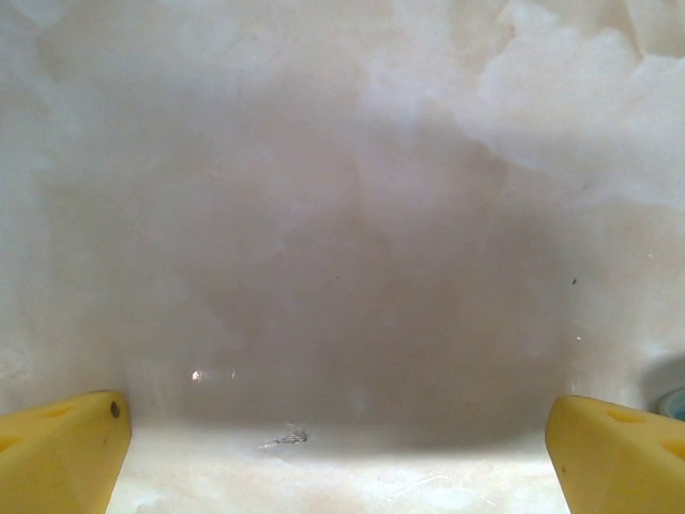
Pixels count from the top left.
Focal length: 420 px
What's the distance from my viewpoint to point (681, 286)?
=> 9 cm
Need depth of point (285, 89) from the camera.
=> 8 cm
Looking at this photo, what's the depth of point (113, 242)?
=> 9 cm
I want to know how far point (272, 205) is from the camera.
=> 9 cm
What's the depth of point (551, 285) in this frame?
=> 9 cm
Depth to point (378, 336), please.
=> 9 cm
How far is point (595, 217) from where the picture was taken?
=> 9 cm
